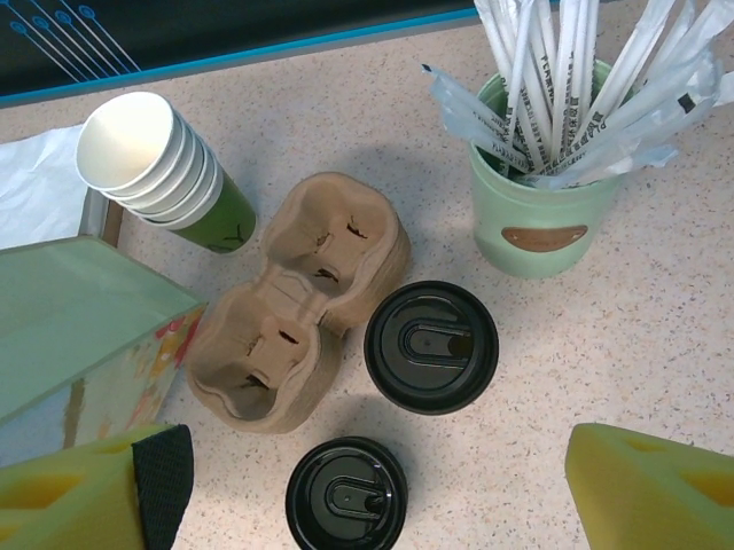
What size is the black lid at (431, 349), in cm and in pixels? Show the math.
Actual span ≈ 8.7 cm
Edge pixels: (431, 281), (431, 414)
Span in pixels = 414 - 281 = 133 px
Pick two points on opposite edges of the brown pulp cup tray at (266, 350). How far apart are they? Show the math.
Actual span ≈ 21.0 cm
Edge pixels: (225, 420), (375, 190)
Span in pixels = √((375 - 225)² + (420 - 190)²) = 275 px
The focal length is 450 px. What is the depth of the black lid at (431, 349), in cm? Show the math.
Distance from the camera = focal length × actual span / span in pixels = 450 × 8.7 / 133 = 29.4 cm
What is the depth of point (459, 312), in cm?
29.2
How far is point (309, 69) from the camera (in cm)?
55.3
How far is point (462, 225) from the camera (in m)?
0.438
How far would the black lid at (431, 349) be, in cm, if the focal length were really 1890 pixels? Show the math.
Distance from the camera = focal length × actual span / span in pixels = 1890 × 8.7 / 133 = 123.6 cm
